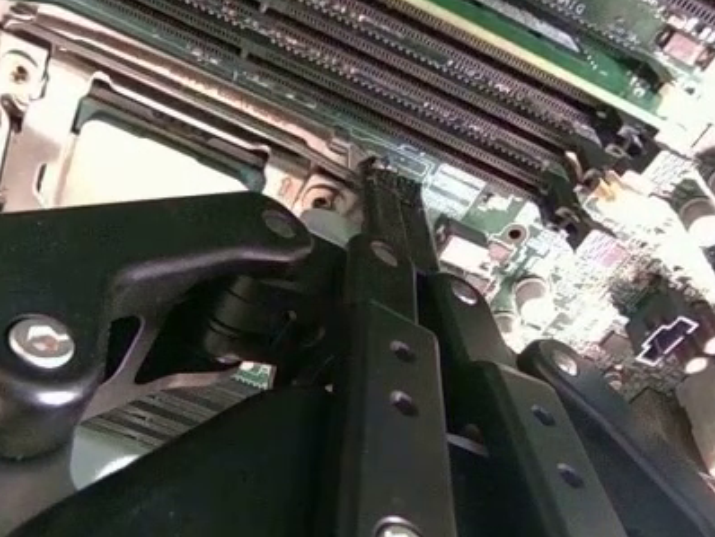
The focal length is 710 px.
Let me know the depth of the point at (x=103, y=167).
15.1 centimetres
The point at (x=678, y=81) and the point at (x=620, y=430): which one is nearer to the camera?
the point at (x=620, y=430)
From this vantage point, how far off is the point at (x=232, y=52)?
13.9 centimetres
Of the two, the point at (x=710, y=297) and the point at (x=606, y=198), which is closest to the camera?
the point at (x=606, y=198)
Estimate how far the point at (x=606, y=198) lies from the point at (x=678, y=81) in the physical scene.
2.8 centimetres
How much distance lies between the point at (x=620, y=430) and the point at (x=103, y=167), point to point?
11.3 centimetres
